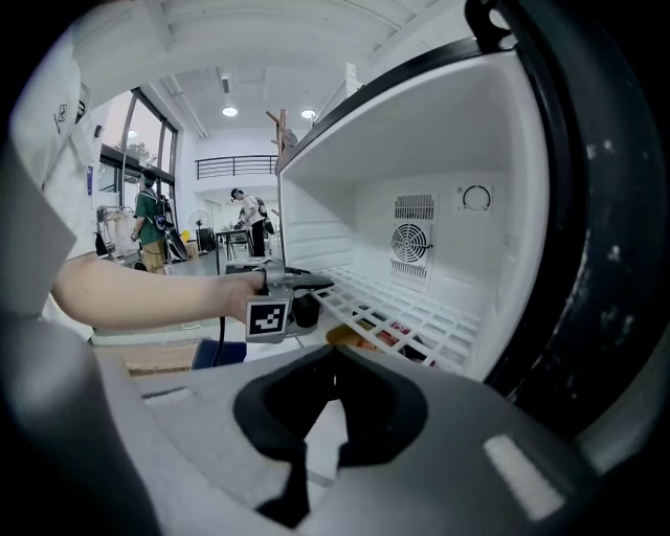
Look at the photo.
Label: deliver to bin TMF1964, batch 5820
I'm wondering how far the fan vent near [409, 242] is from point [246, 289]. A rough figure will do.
Point [246, 289] and the fan vent near [409, 242] sit about 31 centimetres from each other.
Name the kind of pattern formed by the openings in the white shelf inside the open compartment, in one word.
Grid
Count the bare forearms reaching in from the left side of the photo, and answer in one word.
One
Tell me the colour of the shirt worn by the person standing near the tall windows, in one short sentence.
The shirt is green.
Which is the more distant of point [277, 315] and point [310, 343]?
From the camera's viewpoint, the farther of point [277, 315] and point [310, 343] is point [310, 343].
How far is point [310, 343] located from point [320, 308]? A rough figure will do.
The segment joining point [310, 343] and point [320, 308] has a length of 17 centimetres.
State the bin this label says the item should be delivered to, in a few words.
Bin TMF1964
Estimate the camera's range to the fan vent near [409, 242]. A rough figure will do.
The camera is separated from the fan vent near [409, 242] by 31 centimetres.
